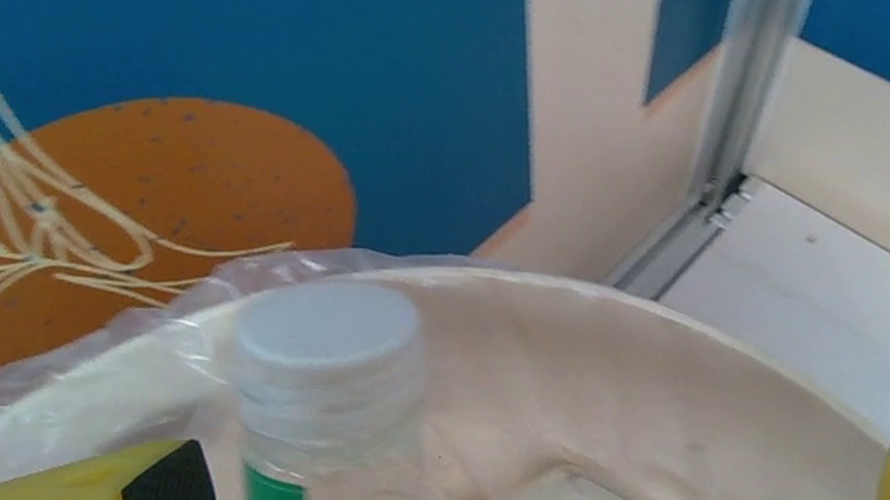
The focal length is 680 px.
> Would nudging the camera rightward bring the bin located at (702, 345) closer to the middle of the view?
yes
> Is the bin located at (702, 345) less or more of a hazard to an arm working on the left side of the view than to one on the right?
less
